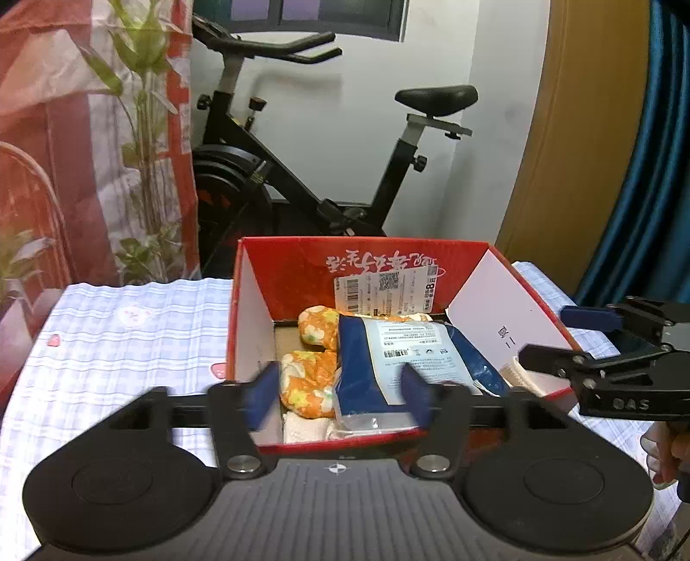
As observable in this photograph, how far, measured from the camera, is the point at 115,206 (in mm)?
538

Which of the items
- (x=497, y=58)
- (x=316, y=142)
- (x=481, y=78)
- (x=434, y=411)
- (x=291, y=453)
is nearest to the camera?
(x=434, y=411)

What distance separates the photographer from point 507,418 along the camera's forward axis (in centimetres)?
7.4

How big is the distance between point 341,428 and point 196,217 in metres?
0.886

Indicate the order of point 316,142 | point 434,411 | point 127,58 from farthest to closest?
point 316,142
point 127,58
point 434,411

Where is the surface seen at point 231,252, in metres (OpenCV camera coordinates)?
(-0.384, -0.142, 1.109)

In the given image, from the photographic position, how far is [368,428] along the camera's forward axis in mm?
214

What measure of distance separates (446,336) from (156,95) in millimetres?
778

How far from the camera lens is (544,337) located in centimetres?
28.1

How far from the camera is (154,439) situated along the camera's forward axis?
61 mm

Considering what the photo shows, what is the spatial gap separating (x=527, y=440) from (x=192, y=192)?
3.258 ft

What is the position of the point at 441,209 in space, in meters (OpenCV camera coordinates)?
(0.440, -0.352, 1.294)

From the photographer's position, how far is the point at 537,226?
0.669m

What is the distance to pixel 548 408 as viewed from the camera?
0.246 feet

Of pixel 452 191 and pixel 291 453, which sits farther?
pixel 452 191

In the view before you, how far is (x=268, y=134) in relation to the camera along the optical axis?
3.705ft

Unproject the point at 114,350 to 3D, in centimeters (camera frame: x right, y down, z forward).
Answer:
(-28.6, 7.4, 33.4)

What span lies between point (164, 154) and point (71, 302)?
0.463 metres

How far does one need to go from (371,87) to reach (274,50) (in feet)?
1.869

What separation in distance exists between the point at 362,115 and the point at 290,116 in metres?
0.272

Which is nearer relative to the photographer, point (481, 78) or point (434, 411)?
point (434, 411)

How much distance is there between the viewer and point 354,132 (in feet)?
3.690
